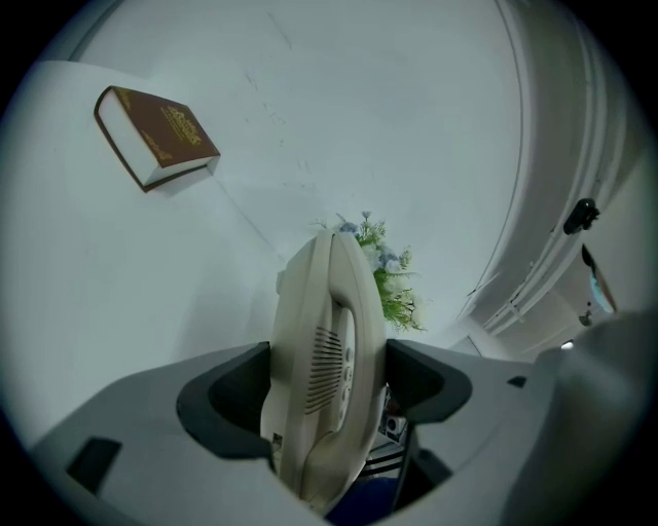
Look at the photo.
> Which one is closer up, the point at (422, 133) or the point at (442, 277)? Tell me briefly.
The point at (422, 133), by the look of it.
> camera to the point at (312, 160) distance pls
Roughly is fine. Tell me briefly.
Roughly 34 cm.
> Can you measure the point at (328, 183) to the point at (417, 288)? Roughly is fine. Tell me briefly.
Around 82 cm, point to point.
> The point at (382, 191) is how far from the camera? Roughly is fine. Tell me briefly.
Close to 44 cm.
